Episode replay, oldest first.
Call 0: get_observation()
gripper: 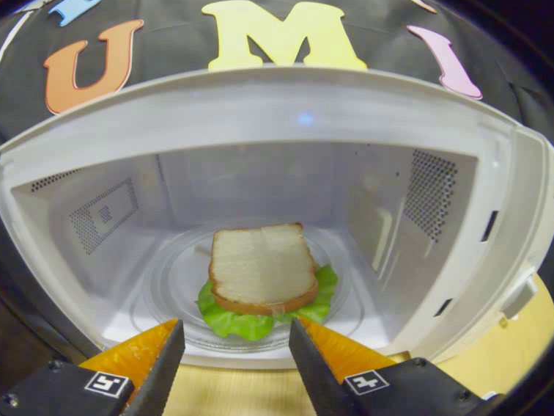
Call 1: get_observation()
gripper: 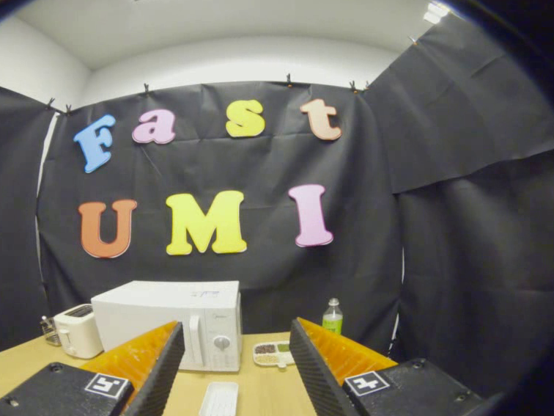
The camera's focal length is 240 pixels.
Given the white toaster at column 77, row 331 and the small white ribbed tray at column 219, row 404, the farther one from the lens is the white toaster.
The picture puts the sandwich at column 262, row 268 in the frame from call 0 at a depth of 23.4 centimeters.
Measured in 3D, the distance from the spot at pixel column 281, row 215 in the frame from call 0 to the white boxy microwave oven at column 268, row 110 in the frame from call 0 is 31.2 centimeters.
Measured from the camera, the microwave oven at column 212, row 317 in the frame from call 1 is 50.2 centimeters away.
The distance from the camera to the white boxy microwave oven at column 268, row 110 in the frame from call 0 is 7.9 centimeters.
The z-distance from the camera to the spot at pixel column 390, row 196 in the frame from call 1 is 104.2 centimeters.
